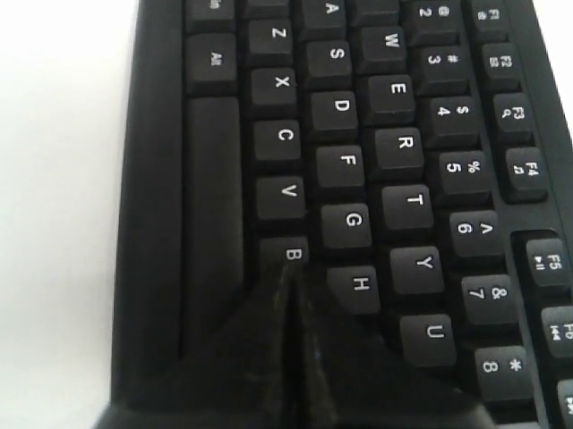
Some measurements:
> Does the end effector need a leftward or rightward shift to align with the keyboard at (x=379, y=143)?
right
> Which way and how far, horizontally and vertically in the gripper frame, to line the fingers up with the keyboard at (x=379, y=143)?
0.028 m right, 0.041 m up
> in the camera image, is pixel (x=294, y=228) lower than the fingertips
no
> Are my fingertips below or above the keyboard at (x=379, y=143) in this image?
below
